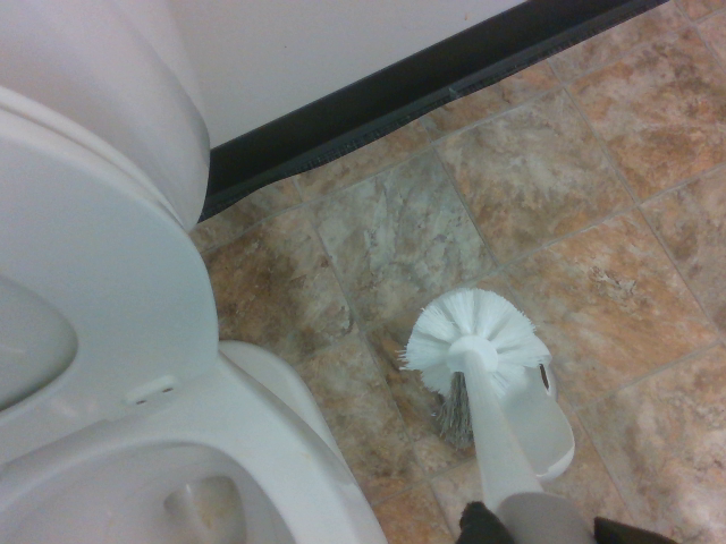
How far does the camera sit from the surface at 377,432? 85.0 cm
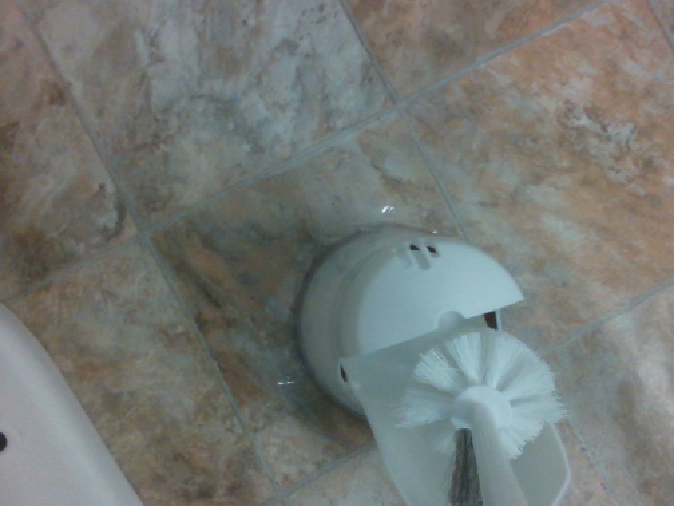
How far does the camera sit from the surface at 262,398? 54.2 cm
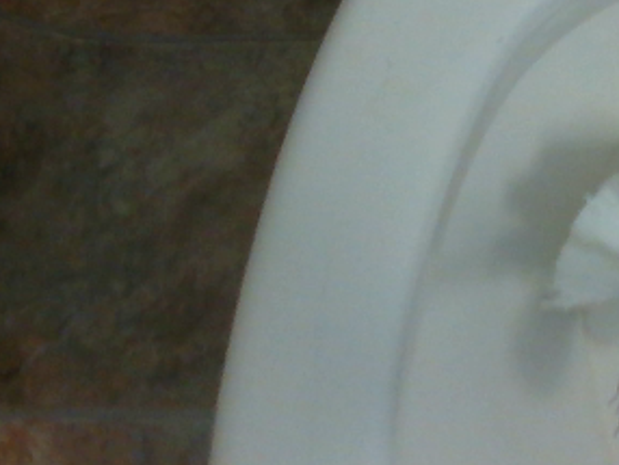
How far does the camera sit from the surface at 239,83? 64.1 cm
